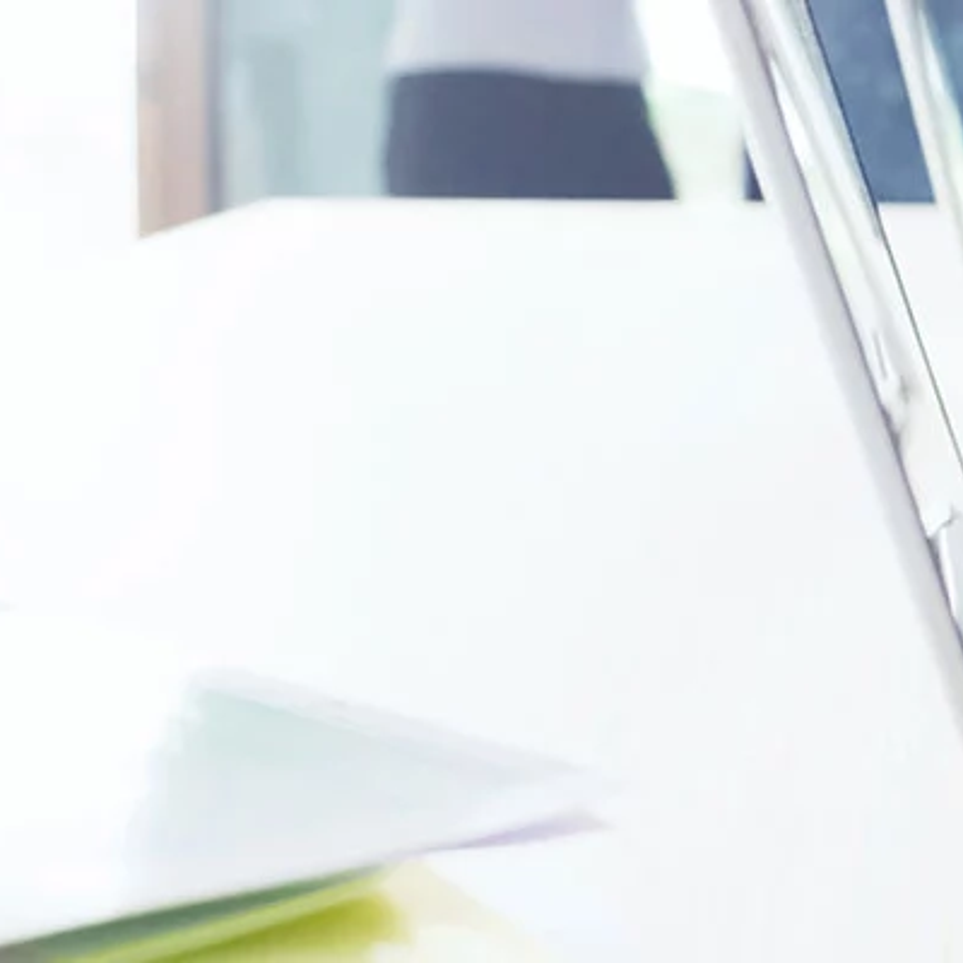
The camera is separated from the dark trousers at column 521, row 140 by 3.438 meters.
